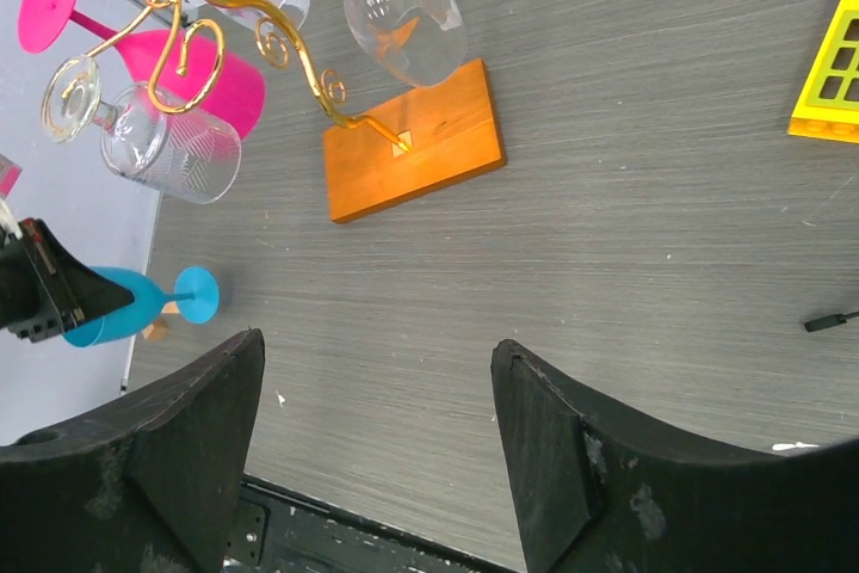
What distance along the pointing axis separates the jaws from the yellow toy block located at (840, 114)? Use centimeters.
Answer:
24.5
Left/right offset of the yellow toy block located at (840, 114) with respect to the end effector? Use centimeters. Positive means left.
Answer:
-32.6
